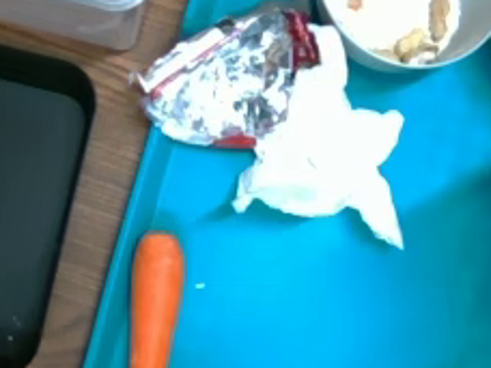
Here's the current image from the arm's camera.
length estimate for the foil wrapper: 103 millimeters
the foil wrapper width across: 68 millimeters
distance between the foil wrapper at (216, 85) and the white napkin at (315, 177): 80 millimeters
